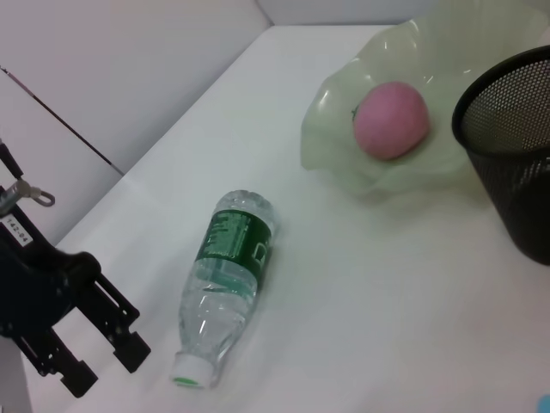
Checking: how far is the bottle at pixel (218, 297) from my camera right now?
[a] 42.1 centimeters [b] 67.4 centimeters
a
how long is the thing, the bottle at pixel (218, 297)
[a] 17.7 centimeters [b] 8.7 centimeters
a
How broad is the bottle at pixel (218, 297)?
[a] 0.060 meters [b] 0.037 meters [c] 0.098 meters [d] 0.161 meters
a
